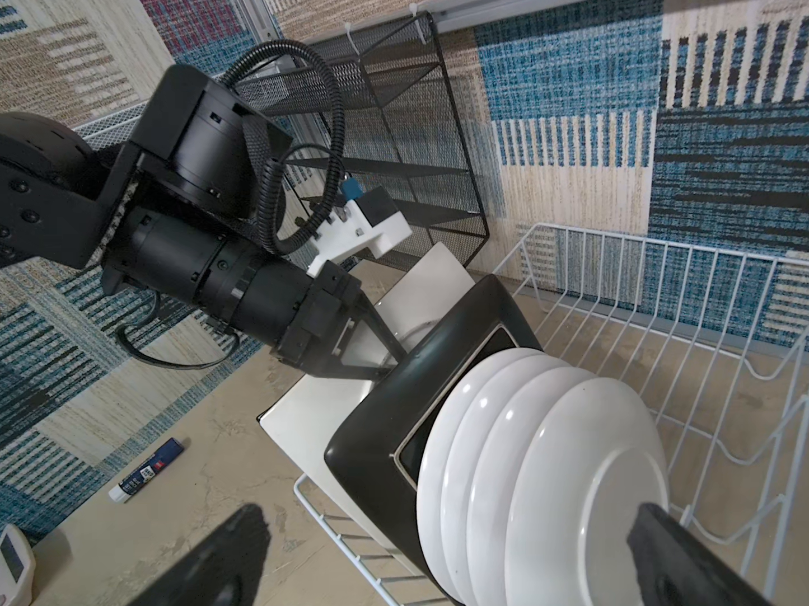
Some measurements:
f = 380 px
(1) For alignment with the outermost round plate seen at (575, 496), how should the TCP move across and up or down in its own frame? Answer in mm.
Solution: right 81mm, down 115mm
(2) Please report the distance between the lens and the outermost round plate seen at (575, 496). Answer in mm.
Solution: about 239mm
